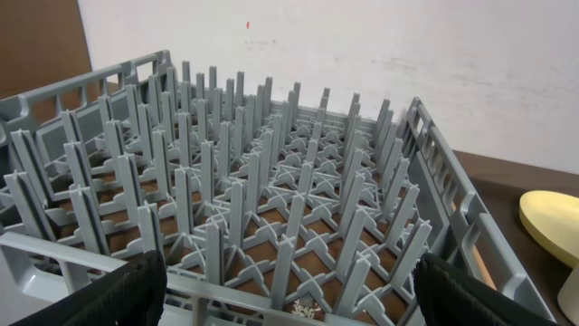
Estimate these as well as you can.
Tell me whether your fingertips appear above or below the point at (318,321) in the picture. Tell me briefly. In the picture, the fingertips are above the point at (318,321).
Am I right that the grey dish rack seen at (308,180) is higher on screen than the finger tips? Yes.
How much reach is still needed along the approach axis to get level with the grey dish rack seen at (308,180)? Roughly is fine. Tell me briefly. Close to 249 mm.
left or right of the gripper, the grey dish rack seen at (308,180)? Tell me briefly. Pretty sure it's right.
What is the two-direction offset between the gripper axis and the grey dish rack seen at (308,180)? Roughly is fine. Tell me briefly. Go 21 mm to the right and 108 mm down.
